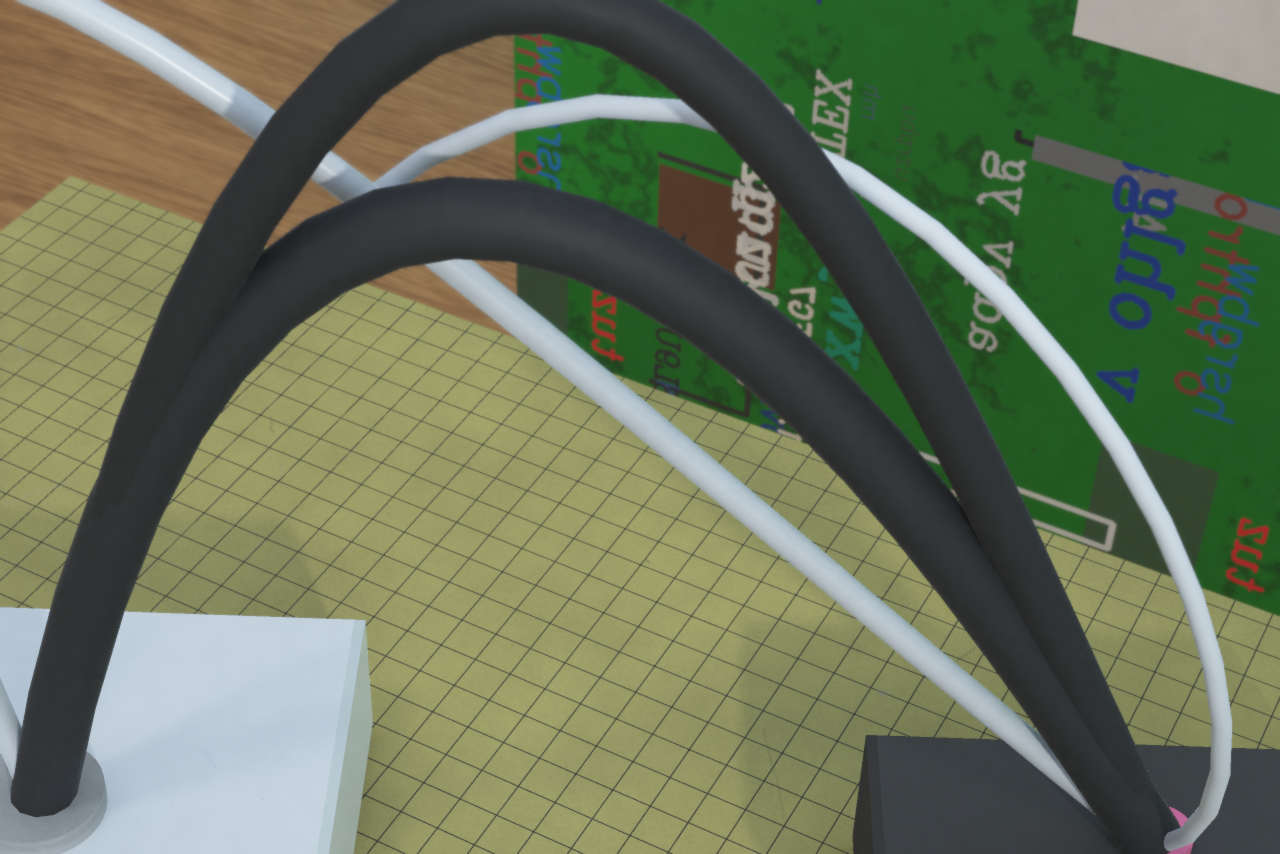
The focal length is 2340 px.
Checking: how far is the spot at (99,489) from my camera right now? Use centimeters.
38.6 cm.
Checking: how far is the spot at (184,774) from my camera right now? Use centimeters.
46.1 cm.
Checking: how far is the spot at (550,656) from my camera right now? Use centimeters.
53.7 cm.
Checking: how far is the spot at (1045,46) from my camera right now? Use centimeters.
81.2 cm.
Checking: how far is the spot at (764,349) from my camera right now? Use centimeters.
35.8 cm.
Checking: how far is the spot at (379,189) from my camera right now? Use centimeters.
34.8 cm.
How far into the scene is the spot at (1178,853), counting from the camera? Use centimeters.
44.7 cm.
